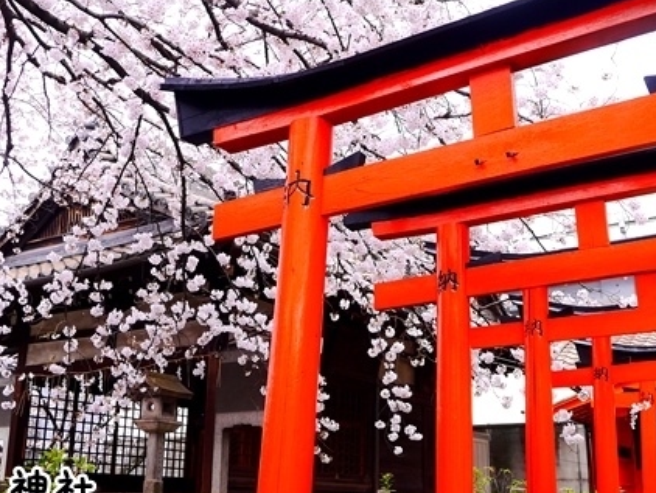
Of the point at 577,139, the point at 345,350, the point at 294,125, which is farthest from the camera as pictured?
the point at 345,350

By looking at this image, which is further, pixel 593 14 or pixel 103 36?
pixel 103 36

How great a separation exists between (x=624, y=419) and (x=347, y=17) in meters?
14.9

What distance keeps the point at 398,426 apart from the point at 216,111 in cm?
898

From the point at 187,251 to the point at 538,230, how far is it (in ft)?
39.1

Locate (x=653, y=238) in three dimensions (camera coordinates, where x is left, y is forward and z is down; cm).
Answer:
(-224, 533, -5)

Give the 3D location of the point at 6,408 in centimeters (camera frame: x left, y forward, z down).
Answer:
(490, 1205, 247)

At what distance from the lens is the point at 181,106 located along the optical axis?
4337 millimetres

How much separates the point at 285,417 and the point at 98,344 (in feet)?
24.8

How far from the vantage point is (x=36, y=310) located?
38.4 ft

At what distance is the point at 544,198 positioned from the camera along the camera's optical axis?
4.76 meters

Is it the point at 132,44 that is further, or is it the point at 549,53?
the point at 132,44

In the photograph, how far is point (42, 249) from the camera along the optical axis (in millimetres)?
13404

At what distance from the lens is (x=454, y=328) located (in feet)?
17.3

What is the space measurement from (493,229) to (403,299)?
3.87 m

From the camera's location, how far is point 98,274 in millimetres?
9722

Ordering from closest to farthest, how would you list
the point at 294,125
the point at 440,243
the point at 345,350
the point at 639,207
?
the point at 294,125 < the point at 440,243 < the point at 639,207 < the point at 345,350

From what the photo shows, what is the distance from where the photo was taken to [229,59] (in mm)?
6051

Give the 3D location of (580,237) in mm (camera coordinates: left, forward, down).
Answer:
(-1877, 5767, -69)

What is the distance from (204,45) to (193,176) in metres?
2.53

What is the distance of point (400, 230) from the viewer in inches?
220

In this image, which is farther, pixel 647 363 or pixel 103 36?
pixel 647 363

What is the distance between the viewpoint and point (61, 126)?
352 inches
